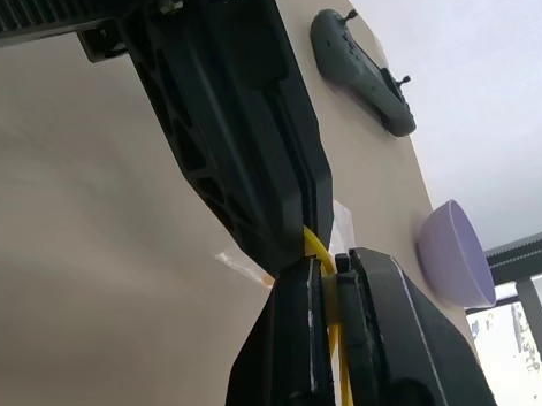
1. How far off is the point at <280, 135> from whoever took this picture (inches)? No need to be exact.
4
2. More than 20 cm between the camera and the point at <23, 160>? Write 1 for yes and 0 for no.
0
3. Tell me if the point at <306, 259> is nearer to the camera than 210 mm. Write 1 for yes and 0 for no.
1
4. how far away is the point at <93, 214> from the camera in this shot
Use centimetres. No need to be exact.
16
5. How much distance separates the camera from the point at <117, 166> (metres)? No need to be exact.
0.18
